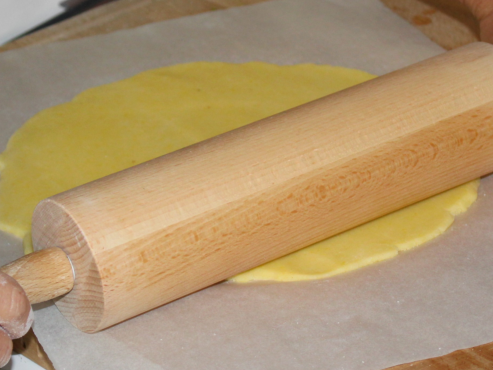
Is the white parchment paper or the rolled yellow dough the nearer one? The white parchment paper.
